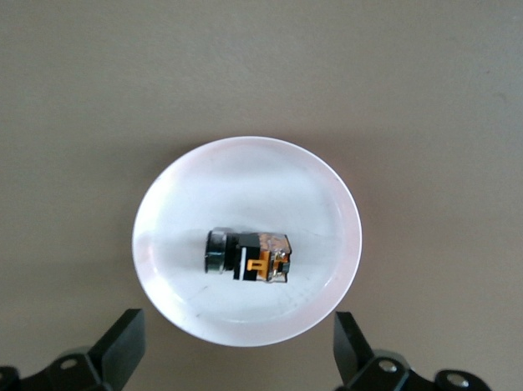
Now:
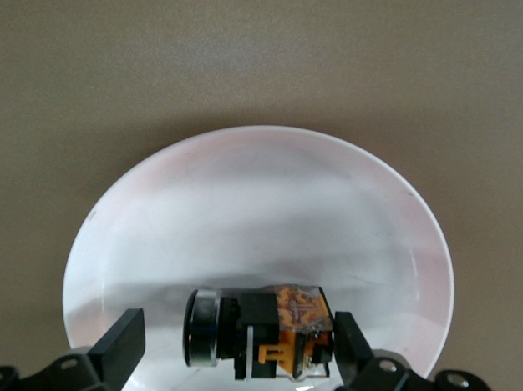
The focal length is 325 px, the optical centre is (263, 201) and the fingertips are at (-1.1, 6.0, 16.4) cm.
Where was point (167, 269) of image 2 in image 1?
[194, 218]
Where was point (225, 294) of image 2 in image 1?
[229, 234]
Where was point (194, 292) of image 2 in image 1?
[210, 231]
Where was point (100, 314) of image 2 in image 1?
[150, 243]
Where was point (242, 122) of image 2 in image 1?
[245, 134]
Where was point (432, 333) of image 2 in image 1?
[350, 262]
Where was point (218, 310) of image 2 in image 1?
[225, 242]
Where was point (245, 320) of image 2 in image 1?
[241, 244]
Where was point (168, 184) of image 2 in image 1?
[199, 167]
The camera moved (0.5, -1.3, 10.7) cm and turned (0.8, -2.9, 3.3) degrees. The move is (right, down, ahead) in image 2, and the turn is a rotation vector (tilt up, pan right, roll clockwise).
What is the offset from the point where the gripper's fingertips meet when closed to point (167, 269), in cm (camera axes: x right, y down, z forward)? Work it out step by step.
Match in image 1: (194, 218)
Lens distortion: small
Corrected for the turn = (194, 218) rotated by (-0.8, 2.9, -3.3) degrees = (212, 226)
Parallax in x = 212 − 167 = 45 px
Pixels from centre = 212 − 263 = -51 px
Depth = (focal length × move right − pixels from centre × move ahead) / parallax = (325 × 0.5 − (-51) × 10.7) / 45 = (162.5 − (-545.7)) / 45 = 708.2 / 45 = 15.7 cm
Right of the camera = (x − centre x) × depth / focal length = (167 − 263) × 15.7 / 325 = -4.6 cm
Down from the camera = (y − centre y) × depth / focal length = (269 − 201) × 15.7 / 325 = 3.3 cm
Offset = (right, down, depth) − fingertips = (-4.6, 3.3, 15.7) − (-1.1, 6.0, 16.4) = (-3.5, -2.7, -0.7) cm
Is that point where the fingertips would close? no
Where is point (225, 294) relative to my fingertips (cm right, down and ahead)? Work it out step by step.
Match in image 1: (229, 234)
Lens distortion: small
Corrected for the turn = (229, 234) rotated by (-0.8, 2.9, -3.3) degrees = (248, 240)
Parallax in y = 240 − 294 = -54 px
Pixels from centre = 240 − 201 = 39 px
Depth = (focal length × move down − pixels from centre × move ahead) / parallax = (325 × (-1.3) − 39 × 10.7) / (-54) = (-422.5 − 417.3) / (-54) = -839.8 / (-54) = 15.6 cm
Right of the camera = (x − centre x) × depth / focal length = (225 − 263) × 15.6 / 325 = -1.8 cm
Down from the camera = (y − centre y) × depth / focal length = (294 − 201) × 15.6 / 325 = 4.5 cm
Offset = (right, down, depth) − fingertips = (-1.8, 4.5, 15.6) − (-1.1, 6.0, 16.4) = (-0.7, -1.5, -0.8) cm
Is that point where the fingertips would close? maybe
